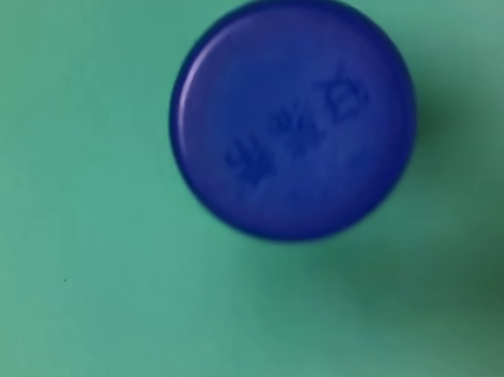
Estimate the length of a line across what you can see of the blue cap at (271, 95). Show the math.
Real span ≈ 5.2 cm
Edges: (207, 31), (379, 203)
Apparent span = √((379 - 207)² + (203 - 31)²) = 243 px
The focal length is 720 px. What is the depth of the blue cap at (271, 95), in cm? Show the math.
Distance = focal length × real span / apparent span = 720 × 5.2 / 243 = 15.4 cm
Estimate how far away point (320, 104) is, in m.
0.152
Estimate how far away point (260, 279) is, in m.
0.337
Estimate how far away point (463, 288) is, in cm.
33.5
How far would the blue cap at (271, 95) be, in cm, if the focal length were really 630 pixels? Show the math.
Distance = focal length × real span / apparent span = 630 × 5.2 / 243 = 13.5 cm
